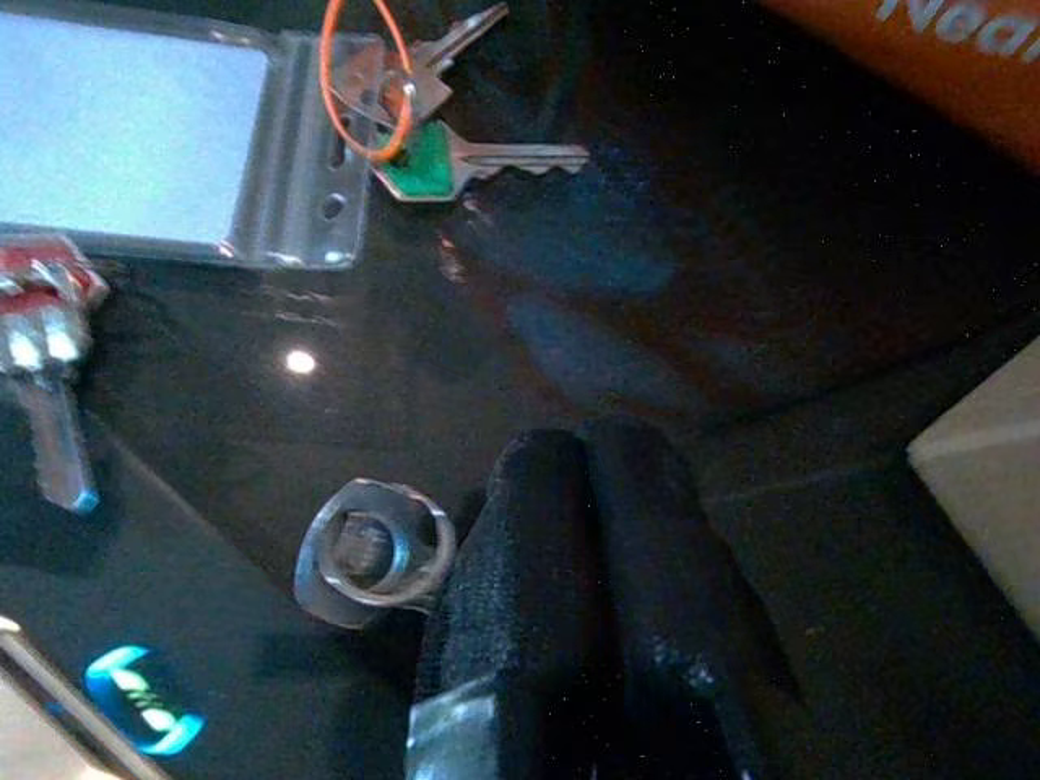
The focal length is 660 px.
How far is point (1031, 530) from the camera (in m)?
0.11
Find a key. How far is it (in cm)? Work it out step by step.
Location: (439, 163)
Edges: (394, 161), (585, 161)
Size in the image = 585 − 394 = 191 px
True size ≈ 4.3 cm
Distance from the camera = focal length × true size ÷ size in the image = 660 × 4.3 ÷ 191 = 14.9 cm
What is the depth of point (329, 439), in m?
0.12
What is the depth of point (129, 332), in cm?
12.6
